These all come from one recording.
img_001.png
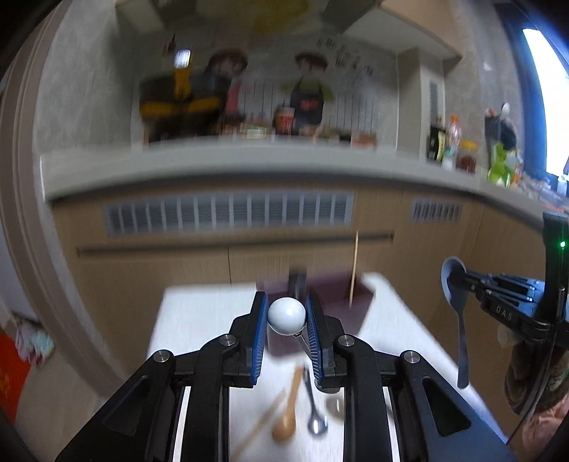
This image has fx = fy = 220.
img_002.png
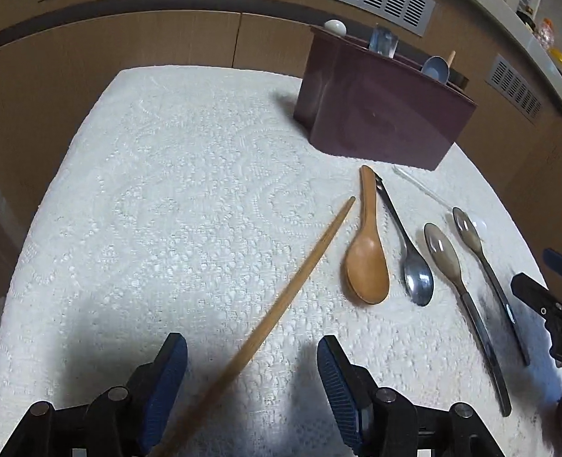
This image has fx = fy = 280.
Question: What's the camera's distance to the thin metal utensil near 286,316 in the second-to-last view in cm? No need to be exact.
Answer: 10 cm.

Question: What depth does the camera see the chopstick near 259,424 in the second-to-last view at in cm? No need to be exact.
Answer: 22 cm.

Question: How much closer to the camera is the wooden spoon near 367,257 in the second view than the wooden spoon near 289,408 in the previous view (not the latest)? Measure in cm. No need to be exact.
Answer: 8 cm.

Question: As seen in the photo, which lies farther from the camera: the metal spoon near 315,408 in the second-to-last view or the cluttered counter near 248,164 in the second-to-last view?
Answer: The cluttered counter.

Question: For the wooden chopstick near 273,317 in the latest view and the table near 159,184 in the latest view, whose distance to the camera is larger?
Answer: The table.

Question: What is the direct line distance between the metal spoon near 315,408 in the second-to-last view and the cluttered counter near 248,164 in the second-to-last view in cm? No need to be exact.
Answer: 42 cm.

